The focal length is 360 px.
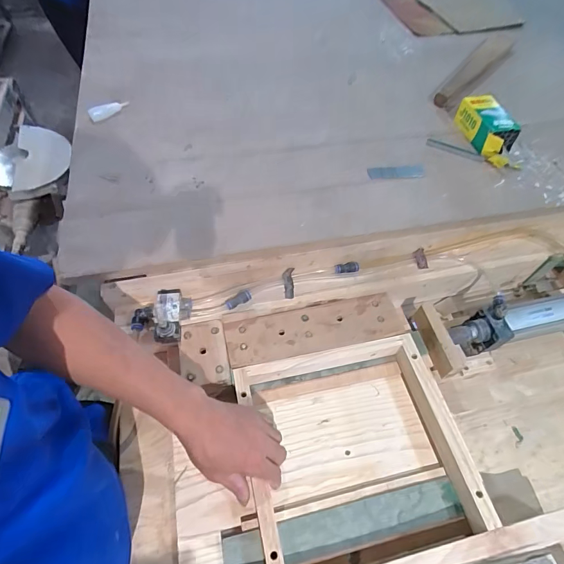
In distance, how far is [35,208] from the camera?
104.7 cm

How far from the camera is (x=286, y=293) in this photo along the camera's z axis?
1.964ft

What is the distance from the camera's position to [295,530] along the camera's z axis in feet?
1.554

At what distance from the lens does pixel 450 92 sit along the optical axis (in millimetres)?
785

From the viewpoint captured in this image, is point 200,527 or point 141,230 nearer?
point 200,527

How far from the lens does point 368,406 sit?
0.575 meters

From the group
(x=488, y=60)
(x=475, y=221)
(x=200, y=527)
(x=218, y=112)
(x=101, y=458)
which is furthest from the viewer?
(x=488, y=60)

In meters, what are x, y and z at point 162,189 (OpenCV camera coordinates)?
(-0.203, -0.158, 0.619)

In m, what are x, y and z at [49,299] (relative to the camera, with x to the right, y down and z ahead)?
(-0.223, 0.017, 0.350)

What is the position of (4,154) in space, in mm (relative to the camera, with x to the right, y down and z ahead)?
(-780, -359, 1024)

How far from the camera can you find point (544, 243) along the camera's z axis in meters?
0.678

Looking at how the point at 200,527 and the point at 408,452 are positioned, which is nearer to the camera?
the point at 200,527

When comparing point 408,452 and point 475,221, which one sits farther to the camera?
point 475,221

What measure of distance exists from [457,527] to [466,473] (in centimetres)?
7.6

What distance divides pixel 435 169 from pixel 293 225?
30.8cm

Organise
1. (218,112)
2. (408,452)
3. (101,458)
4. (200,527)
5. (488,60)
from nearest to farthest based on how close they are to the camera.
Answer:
(101,458)
(200,527)
(408,452)
(218,112)
(488,60)

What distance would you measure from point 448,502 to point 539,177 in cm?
58.2

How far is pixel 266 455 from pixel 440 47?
1.041 m

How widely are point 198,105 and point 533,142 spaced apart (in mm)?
686

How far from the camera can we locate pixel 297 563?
1.494ft

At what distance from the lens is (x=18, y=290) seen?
0.309m

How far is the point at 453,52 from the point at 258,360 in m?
0.924

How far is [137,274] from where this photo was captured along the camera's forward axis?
53.7 cm
